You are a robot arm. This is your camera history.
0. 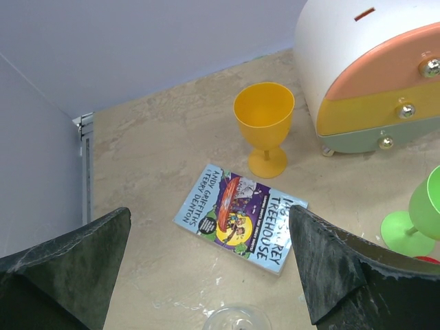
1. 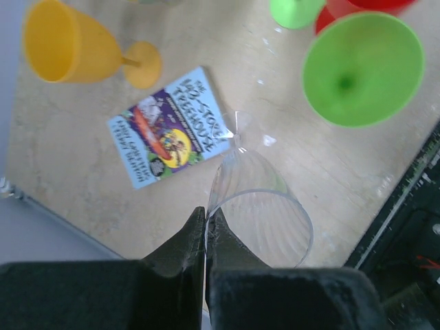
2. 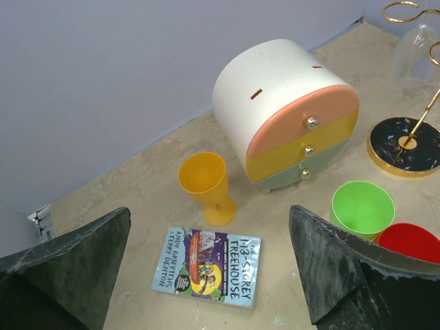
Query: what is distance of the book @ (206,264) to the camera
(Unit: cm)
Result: Roughly 52.0 centimetres from the viewpoint.
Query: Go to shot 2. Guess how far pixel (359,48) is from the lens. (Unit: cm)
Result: Close to 80.4 centimetres.
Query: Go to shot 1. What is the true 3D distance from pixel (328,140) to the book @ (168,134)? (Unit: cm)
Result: Approximately 24.0 centimetres.
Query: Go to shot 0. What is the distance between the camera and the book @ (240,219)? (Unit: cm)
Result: Estimated at 45.3 centimetres.
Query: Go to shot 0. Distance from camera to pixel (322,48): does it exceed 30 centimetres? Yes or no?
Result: yes
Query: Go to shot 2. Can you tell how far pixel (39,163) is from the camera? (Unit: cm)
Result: Close to 61.8 centimetres.
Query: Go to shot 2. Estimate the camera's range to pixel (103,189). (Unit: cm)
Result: It's roughly 68.8 centimetres from the lens.
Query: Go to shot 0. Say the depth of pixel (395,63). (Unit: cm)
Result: Pixel (395,63) sits about 30.2 centimetres away.
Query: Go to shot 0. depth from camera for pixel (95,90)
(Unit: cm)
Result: It's roughly 63.2 centimetres from the lens.
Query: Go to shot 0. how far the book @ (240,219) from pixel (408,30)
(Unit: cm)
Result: It comes to 33.5 centimetres.
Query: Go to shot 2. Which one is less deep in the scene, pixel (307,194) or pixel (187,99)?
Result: I'd say pixel (307,194).
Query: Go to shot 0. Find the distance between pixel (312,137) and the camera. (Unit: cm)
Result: I'd estimate 52.6 centimetres.
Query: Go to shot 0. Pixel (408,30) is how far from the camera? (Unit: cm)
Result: Depth: 27.8 centimetres.
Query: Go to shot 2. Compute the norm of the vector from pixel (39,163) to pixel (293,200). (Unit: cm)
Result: About 59.0 centimetres, straight-line.
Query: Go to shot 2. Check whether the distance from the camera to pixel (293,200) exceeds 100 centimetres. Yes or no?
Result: no
